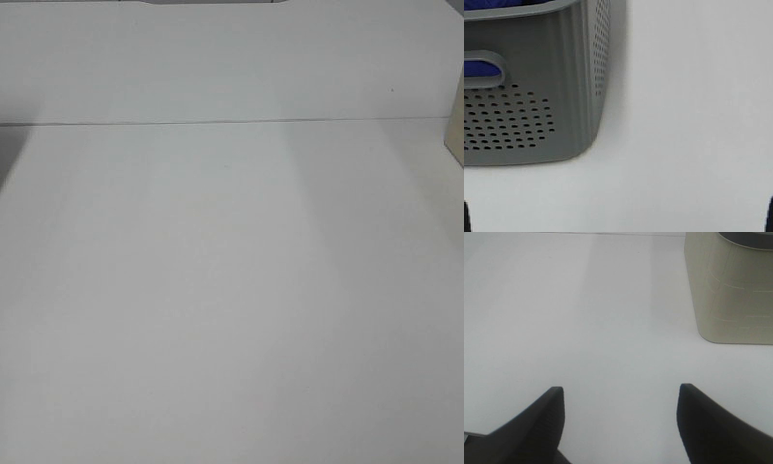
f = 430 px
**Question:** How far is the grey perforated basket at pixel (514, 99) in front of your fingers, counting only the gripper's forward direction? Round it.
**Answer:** 23 cm

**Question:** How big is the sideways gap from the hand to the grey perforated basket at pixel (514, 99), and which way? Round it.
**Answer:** left by 8 cm

